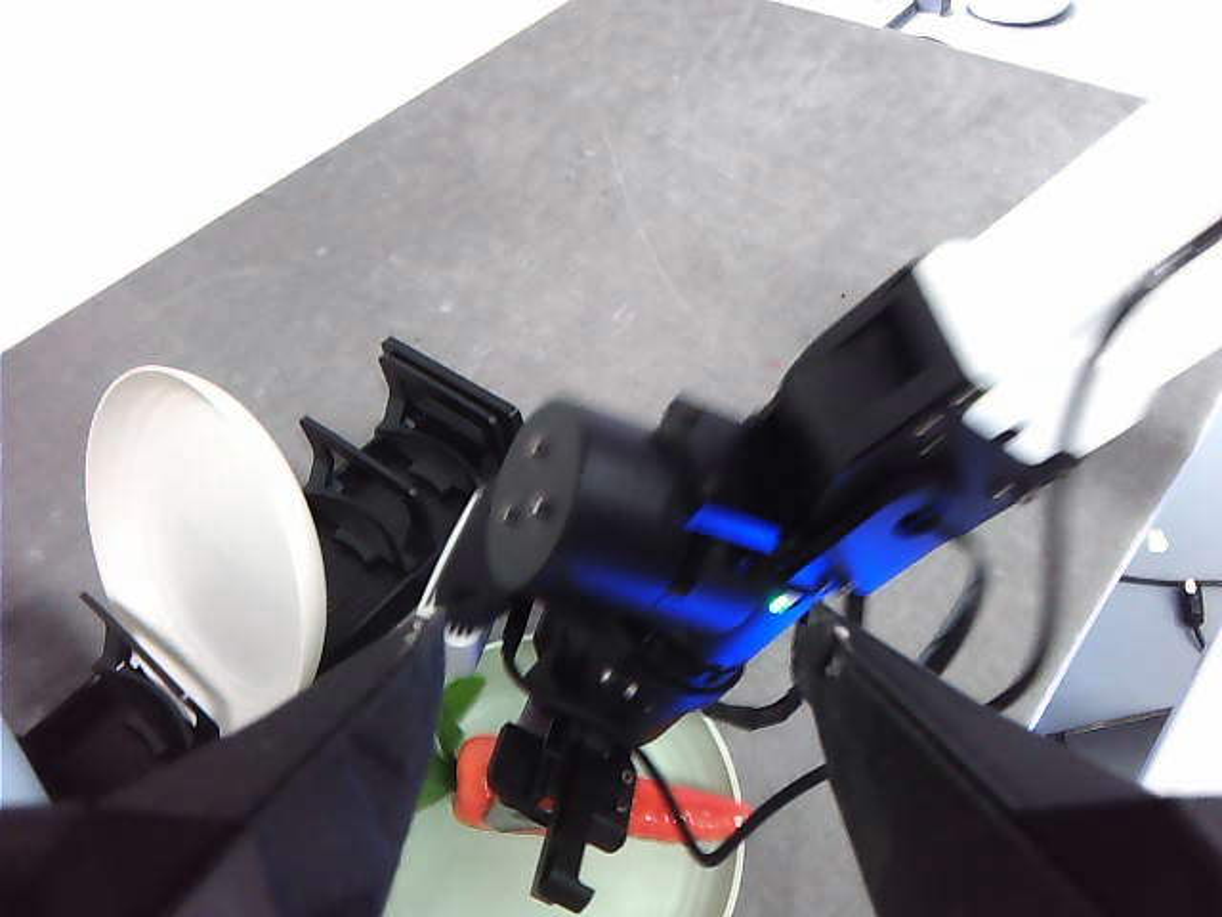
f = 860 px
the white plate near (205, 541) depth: 0.48 meters.
